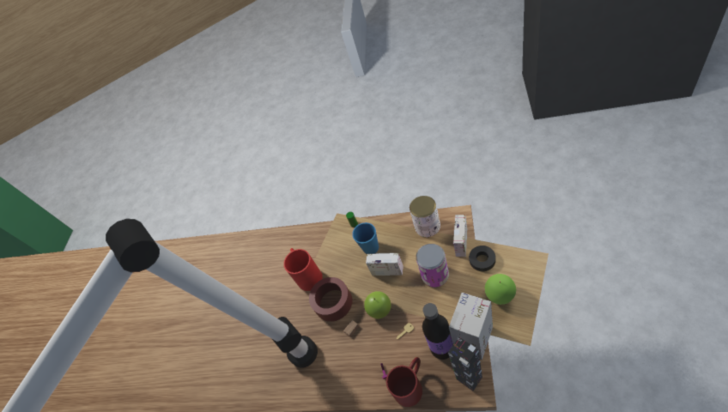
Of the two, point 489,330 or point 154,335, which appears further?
point 154,335

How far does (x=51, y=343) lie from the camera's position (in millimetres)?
692

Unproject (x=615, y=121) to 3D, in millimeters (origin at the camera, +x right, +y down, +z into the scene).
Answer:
(1205, -404, 2233)

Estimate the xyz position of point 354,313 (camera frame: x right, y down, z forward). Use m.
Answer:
(-0.024, 0.291, 1.260)

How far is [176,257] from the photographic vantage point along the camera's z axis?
2.537 ft

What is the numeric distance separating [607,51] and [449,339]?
5.303 feet

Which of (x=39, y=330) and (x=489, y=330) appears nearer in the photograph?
(x=489, y=330)

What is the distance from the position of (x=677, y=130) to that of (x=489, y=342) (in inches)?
52.12

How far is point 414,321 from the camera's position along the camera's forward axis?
47.53 inches

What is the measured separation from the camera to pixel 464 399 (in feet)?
3.508

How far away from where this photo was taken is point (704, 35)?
6.384 ft

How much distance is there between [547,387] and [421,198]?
34.91 inches

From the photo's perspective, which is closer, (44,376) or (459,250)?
(44,376)

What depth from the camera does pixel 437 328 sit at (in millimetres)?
1006

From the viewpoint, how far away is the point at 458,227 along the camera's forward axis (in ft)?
4.117

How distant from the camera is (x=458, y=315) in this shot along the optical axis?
1.030 m

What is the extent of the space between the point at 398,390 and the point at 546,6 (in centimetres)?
158.4
